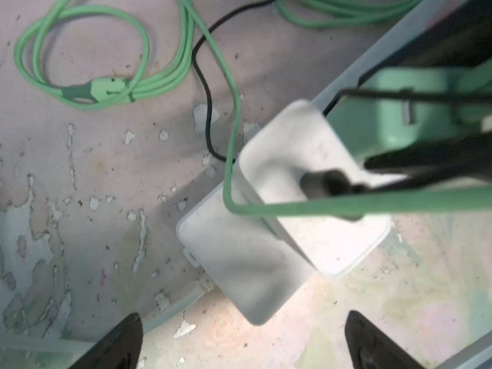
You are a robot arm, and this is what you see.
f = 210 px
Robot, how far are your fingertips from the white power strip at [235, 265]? The white power strip at [235, 265] lies roughly 3.2 centimeters from the fingertips.
